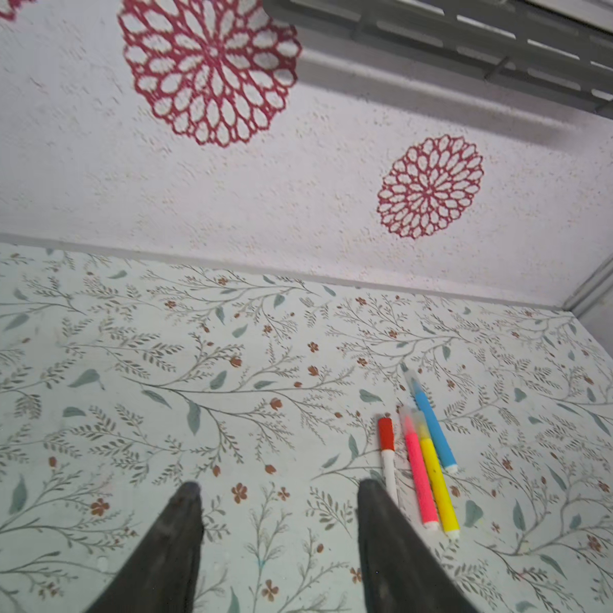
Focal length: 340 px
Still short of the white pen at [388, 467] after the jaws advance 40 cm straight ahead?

no

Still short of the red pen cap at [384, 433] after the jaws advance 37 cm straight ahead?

no

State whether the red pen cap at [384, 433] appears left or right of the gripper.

right

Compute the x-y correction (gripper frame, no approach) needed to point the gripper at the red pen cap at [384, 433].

12.7 cm right and 23.4 cm down

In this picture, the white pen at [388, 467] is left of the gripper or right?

right

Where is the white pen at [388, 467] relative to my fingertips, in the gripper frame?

12.4 cm right, 24.6 cm down and 21.0 cm forward

